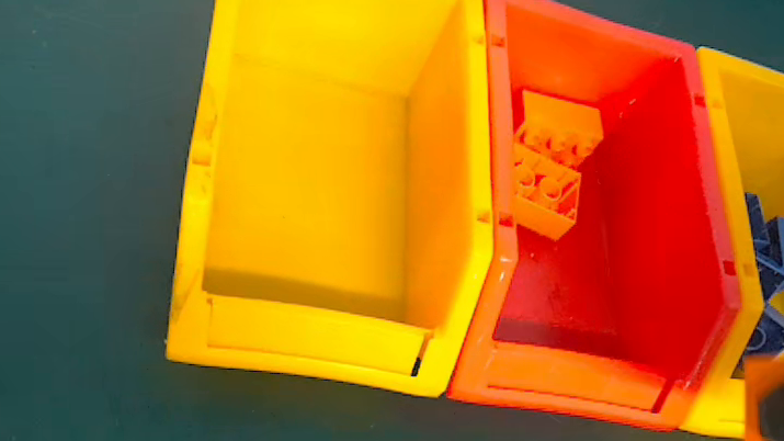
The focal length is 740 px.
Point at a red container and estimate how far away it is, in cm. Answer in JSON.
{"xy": [608, 307], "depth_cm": 40.0}
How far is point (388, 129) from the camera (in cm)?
39.8
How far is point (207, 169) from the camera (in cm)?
26.8
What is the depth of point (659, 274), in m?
0.37
